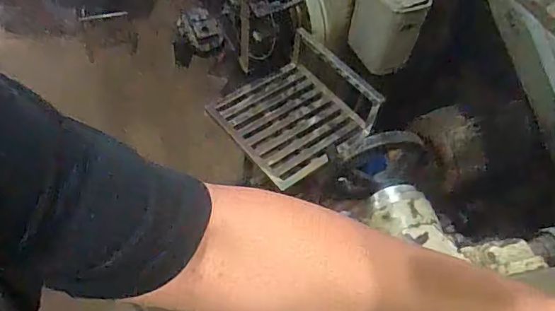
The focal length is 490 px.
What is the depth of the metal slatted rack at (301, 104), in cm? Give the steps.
Endpoints: (248, 157), (347, 65)
Actual span: about 34.8 cm
Span in pixels = sqrt((347 - 248)^2 + (157 - 65)^2) = 135 px
Distance from the camera = focal length * actual span / span in pixels = 490 * 34.8 / 135 = 126.3 cm
